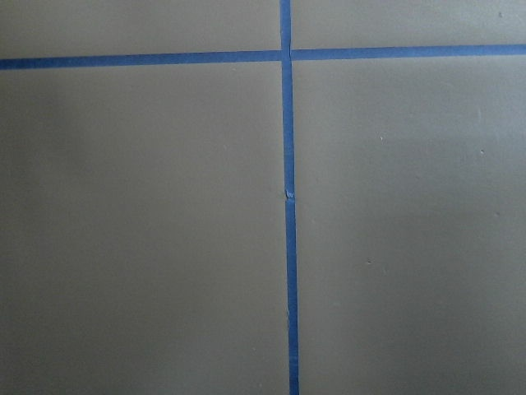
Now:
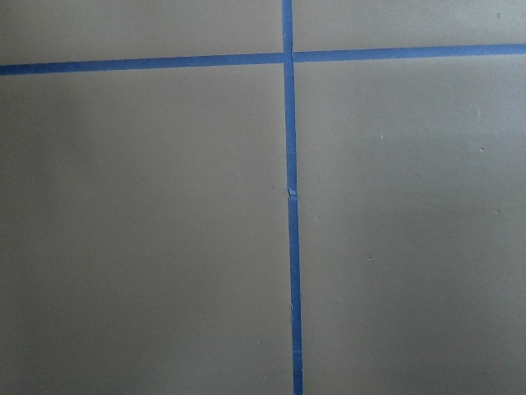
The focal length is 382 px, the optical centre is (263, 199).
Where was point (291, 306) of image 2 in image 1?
[288, 311]
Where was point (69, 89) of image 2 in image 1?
[56, 85]
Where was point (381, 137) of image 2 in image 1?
[381, 138]
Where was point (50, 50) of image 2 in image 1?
[36, 44]
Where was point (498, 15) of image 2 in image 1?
[499, 14]
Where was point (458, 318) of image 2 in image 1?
[456, 323]
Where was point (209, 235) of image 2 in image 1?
[204, 239]
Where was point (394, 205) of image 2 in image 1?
[394, 208]
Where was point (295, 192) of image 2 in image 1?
[292, 194]
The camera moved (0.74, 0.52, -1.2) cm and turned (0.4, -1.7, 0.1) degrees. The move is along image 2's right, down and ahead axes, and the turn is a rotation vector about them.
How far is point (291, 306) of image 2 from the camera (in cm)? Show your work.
In image 1: (288, 311)
Lens distortion: small
Without the rotation = (288, 311) rotated by (-0.4, 1.7, -0.1) degrees = (300, 314)
Parallax in x = 300 - 291 = 9 px, too small to triangulate
Depth by eye ≈ 39.6 cm
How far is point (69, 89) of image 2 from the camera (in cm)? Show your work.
In image 1: (56, 85)
Lens distortion: small
Without the rotation = (56, 85) rotated by (-0.4, 1.7, -0.1) degrees = (71, 90)
Parallax in x = 71 - 69 = 2 px, too small to triangulate
Depth by eye ≈ 37.9 cm
